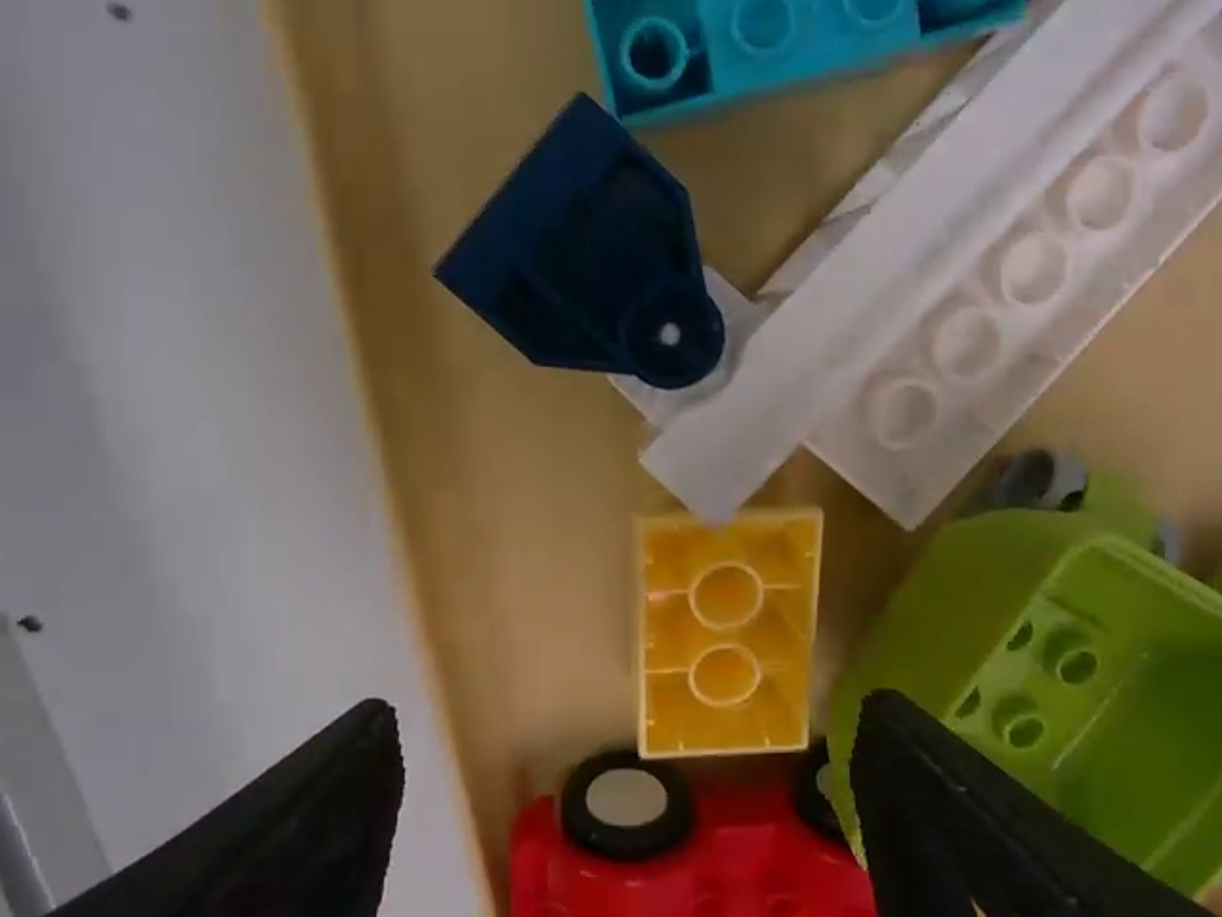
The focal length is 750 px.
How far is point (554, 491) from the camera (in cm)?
15.1
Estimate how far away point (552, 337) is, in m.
0.109
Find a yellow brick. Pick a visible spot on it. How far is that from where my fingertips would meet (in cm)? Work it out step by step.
Where the fingertips would meet: pixel (631, 736), depth ≈ 9.5 cm
Yellow brick: pixel (726, 633), depth ≈ 13.9 cm
Ahead = object depth − fingertip depth = 13.9 − 9.5 = 4.4 cm
Right of the fingertips ≈ 1.8 cm
Down from the fingertips ≈ -0.3 cm
Distance = √(ahead² + right² + down²) = √(4.4² + 1.8² + (-0.3)²) = 4.8 cm
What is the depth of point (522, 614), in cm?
15.7
